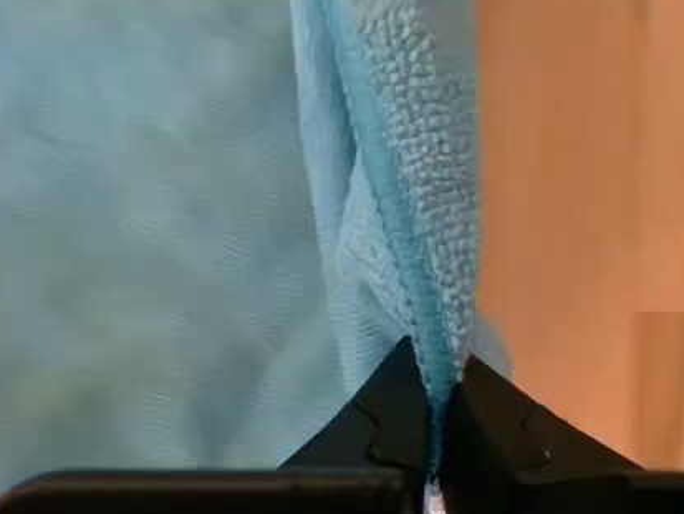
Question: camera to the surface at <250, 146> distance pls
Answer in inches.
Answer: approx. 6.8 in

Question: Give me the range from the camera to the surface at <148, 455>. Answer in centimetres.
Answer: approx. 16.8 cm

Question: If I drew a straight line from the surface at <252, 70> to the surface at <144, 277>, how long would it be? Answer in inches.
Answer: approx. 2.9 in

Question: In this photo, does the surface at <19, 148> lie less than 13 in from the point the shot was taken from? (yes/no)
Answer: yes

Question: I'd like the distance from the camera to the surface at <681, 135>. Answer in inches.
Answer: approx. 7.8 in

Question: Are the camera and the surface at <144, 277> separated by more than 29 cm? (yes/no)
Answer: no

